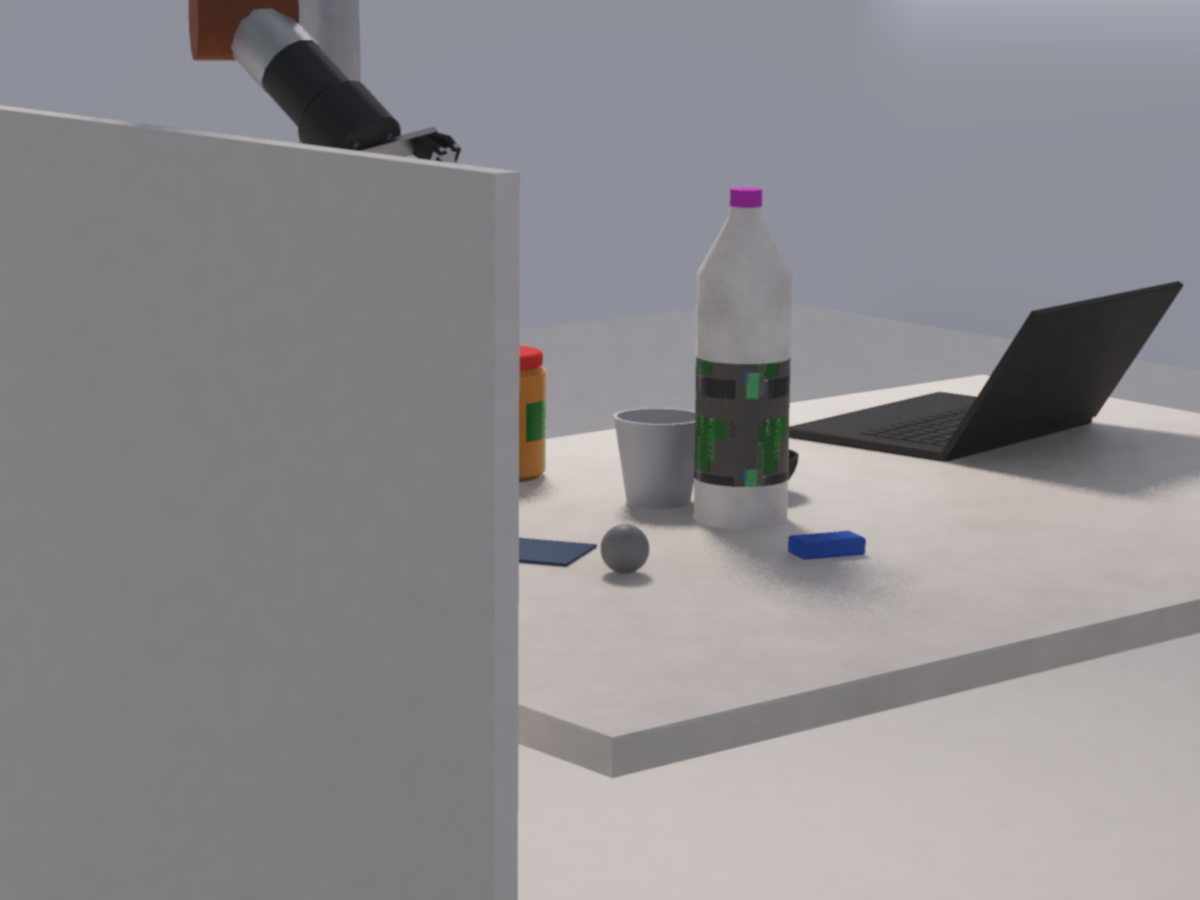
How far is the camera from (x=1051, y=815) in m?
4.022

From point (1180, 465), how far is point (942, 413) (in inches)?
12.27

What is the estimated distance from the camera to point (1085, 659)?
2.331 m

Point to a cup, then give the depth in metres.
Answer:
(656,456), 2.735 metres

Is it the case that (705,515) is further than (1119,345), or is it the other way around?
(1119,345)

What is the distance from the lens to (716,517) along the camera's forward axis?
267.3 centimetres

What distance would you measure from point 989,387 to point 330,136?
3.074ft

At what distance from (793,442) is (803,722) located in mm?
982

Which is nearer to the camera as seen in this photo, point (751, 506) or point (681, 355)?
point (751, 506)

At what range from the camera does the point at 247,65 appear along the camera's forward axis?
7.582ft

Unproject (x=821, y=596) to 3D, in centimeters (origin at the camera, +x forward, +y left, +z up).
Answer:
(241.8, -18.6, -12.3)

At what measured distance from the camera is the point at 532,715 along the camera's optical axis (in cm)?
207.8

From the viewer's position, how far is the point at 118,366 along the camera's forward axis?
2251 millimetres

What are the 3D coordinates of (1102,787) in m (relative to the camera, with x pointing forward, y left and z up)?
(4.149, -0.723, -0.486)

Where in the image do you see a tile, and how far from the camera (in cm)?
[552, 551], 255.9 cm

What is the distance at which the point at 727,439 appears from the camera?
2.655m

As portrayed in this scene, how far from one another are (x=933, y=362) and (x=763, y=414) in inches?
207.66

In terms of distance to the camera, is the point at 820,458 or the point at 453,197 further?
the point at 820,458

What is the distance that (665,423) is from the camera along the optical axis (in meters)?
2.808
